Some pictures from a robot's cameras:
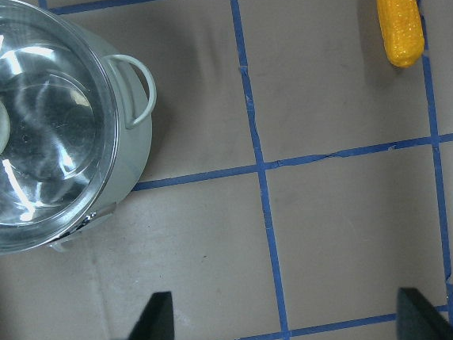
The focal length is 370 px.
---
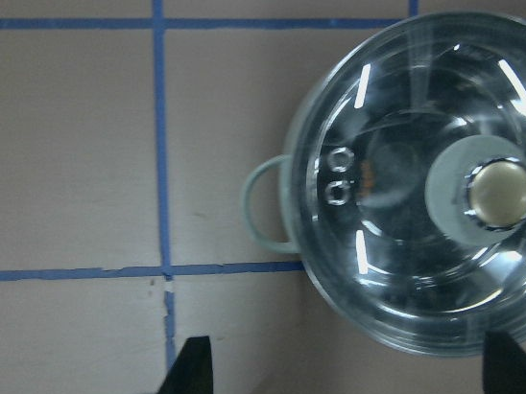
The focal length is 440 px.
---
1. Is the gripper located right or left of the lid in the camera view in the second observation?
left
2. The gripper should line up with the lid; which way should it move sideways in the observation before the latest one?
left
